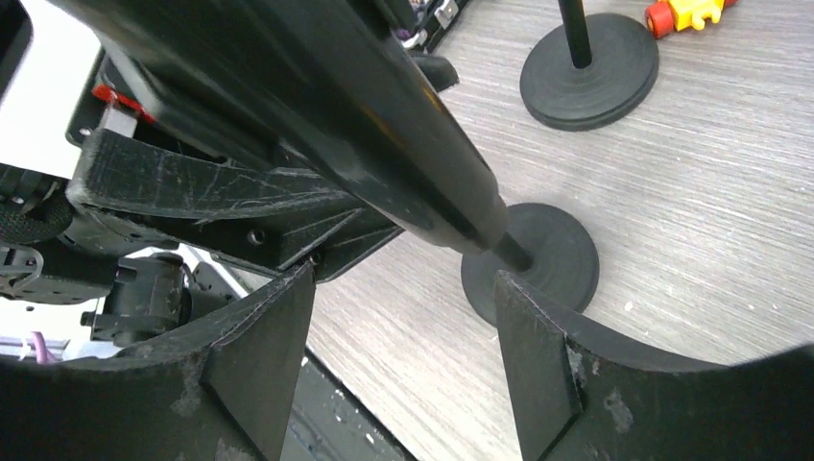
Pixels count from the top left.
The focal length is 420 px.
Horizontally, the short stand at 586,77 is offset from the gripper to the right.
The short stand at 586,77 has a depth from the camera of 13.8 inches.
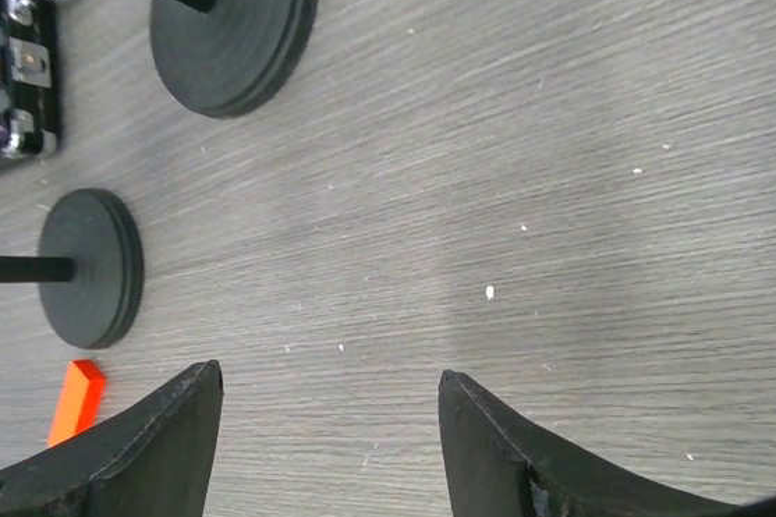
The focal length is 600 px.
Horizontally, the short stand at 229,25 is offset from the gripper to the left.
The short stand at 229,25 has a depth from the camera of 12.0 inches.
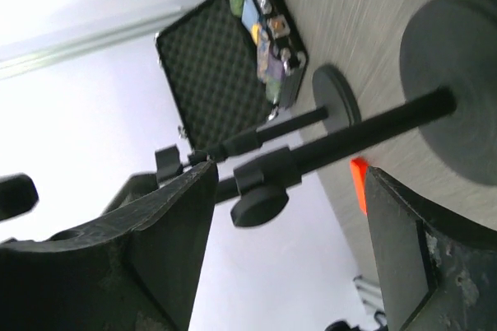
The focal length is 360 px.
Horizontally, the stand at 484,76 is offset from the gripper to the right.
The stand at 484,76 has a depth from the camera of 7.1 inches.
